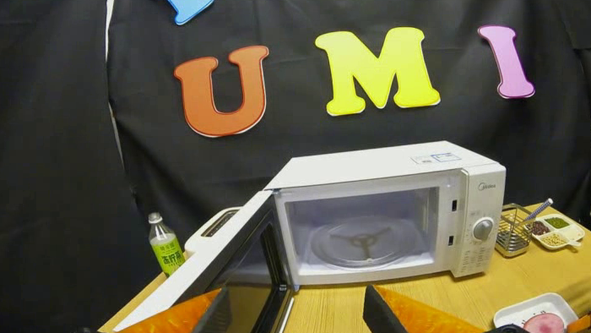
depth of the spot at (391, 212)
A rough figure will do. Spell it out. Sixty centimetres
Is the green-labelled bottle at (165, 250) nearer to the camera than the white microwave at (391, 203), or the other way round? The green-labelled bottle
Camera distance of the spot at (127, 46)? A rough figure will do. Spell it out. Seventy-one centimetres
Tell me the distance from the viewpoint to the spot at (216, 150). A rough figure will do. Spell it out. Seventy-eight centimetres
